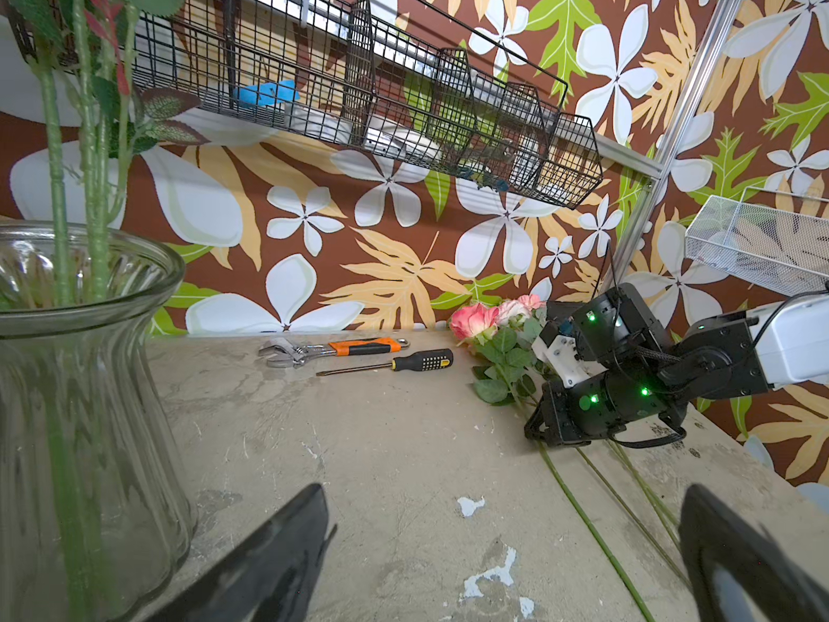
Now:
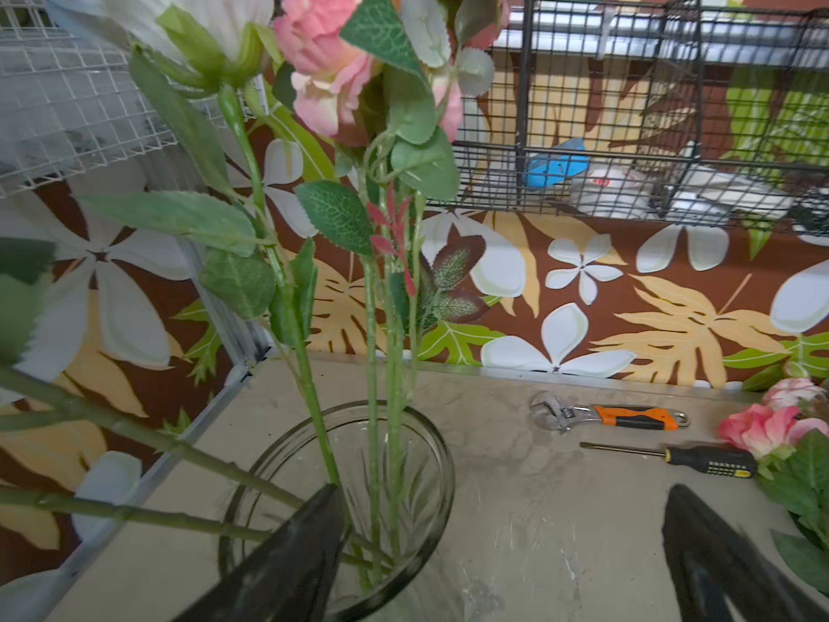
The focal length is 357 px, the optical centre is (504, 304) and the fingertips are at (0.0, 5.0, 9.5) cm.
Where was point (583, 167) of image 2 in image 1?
[290, 94]
